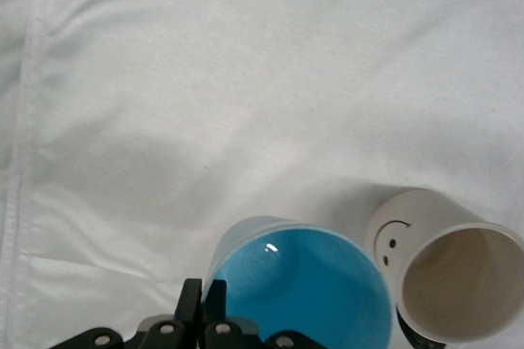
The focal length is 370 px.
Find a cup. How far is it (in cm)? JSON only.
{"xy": [455, 268], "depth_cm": 30.2}
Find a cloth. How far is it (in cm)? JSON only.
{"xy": [172, 90], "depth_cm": 30.8}
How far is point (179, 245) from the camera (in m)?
0.343
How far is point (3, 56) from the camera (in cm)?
30.8
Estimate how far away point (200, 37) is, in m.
0.296
